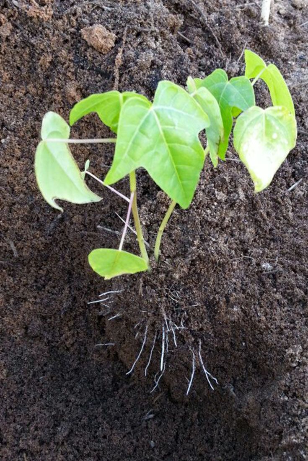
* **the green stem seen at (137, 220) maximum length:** 4.8 cm
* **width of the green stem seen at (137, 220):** 0.3 cm
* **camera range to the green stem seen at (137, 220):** 31.8 cm
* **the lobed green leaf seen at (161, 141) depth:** 27.4 cm
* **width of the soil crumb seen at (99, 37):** 1.3 cm
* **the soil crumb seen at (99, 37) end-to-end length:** 2.0 cm
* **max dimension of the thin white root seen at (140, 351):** 2.7 cm
